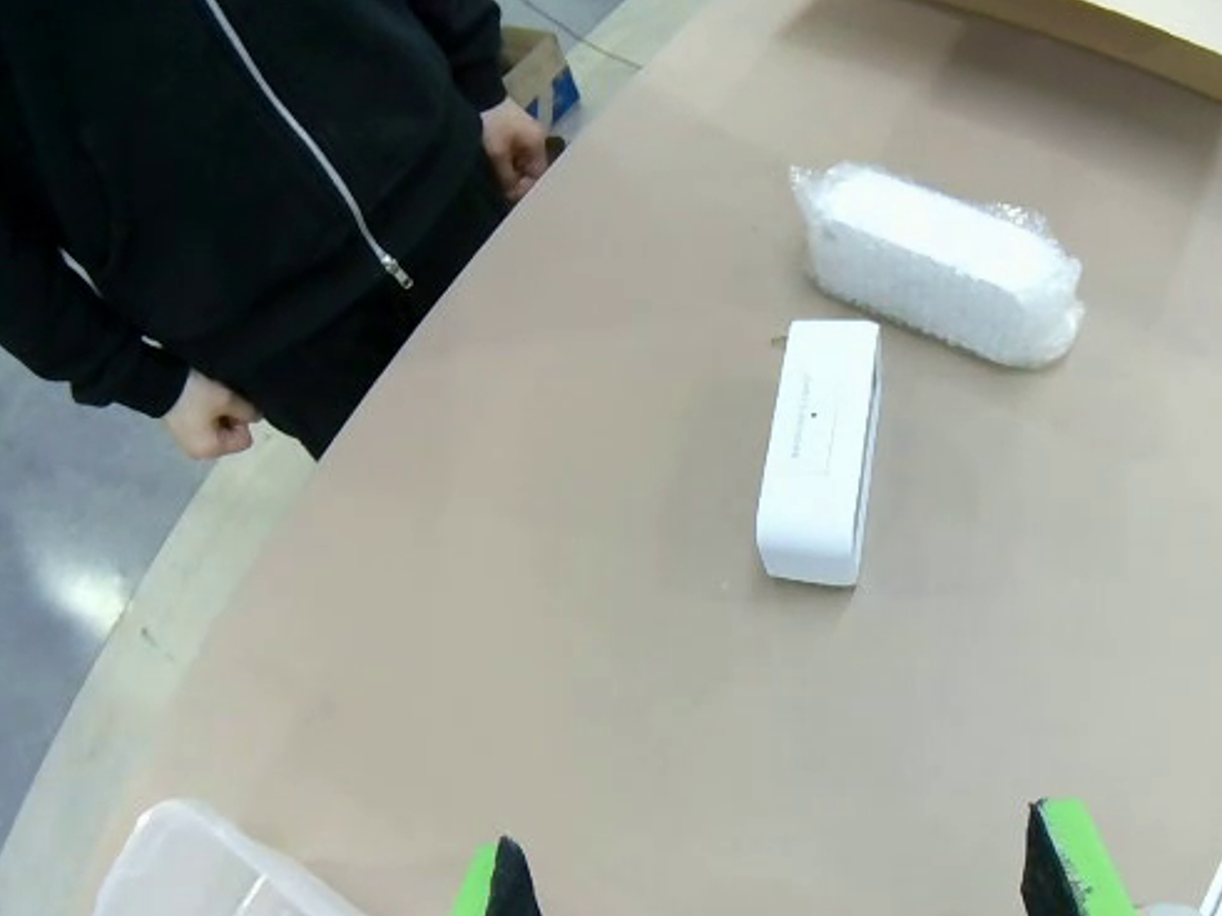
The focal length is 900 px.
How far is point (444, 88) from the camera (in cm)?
62.8
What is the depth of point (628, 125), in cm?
63.2
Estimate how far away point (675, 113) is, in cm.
63.1
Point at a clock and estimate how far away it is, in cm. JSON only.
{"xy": [820, 451], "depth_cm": 43.8}
